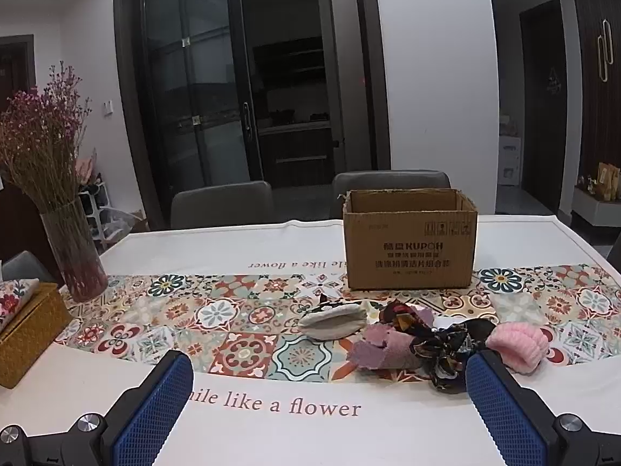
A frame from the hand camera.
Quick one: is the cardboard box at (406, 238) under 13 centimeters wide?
no
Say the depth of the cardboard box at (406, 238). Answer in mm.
about 560 millimeters
